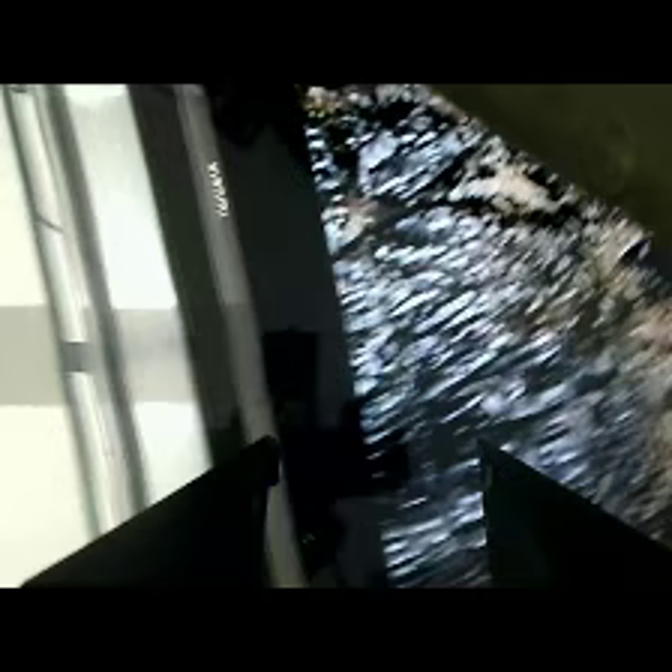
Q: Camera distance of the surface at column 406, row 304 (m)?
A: 0.299 meters
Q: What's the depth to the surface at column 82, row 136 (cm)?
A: 29.7 centimeters
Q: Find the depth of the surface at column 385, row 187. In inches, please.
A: 11.7 inches
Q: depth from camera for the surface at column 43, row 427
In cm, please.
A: 29.0 centimeters
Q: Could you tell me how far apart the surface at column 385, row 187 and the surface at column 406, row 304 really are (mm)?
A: 51 millimeters
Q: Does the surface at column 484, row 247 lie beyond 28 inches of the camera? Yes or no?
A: No
